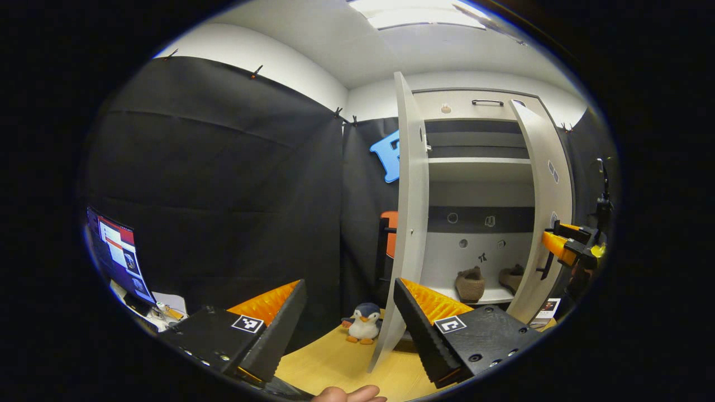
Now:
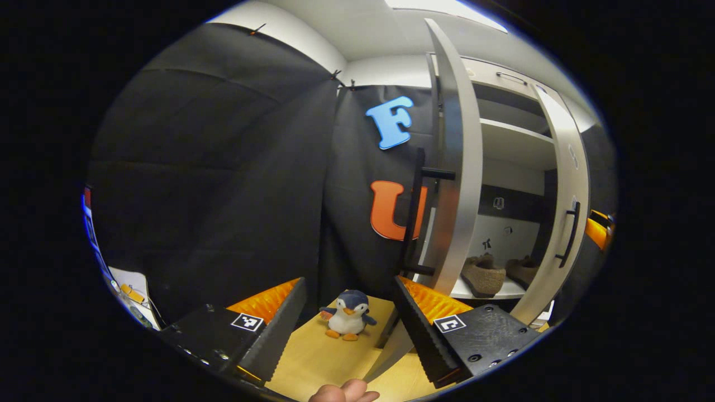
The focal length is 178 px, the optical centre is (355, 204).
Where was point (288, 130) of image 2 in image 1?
[304, 174]
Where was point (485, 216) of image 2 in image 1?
[478, 234]
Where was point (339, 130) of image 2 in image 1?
[348, 167]
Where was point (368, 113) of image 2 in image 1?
[372, 148]
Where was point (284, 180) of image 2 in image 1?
[306, 217]
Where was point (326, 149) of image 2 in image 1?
[338, 186]
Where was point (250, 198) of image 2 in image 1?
[279, 234]
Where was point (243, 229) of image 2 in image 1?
[274, 259]
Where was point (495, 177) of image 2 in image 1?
[485, 199]
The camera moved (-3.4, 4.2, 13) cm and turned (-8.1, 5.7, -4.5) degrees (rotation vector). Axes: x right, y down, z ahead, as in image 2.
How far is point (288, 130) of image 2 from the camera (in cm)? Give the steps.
In image 1: (304, 174)
Lens distortion: too large to triangulate
Depth ≈ 62.6 cm
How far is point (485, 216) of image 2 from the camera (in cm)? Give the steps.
In image 1: (478, 234)
Lens distortion: too large to triangulate
Depth ≈ 47.3 cm
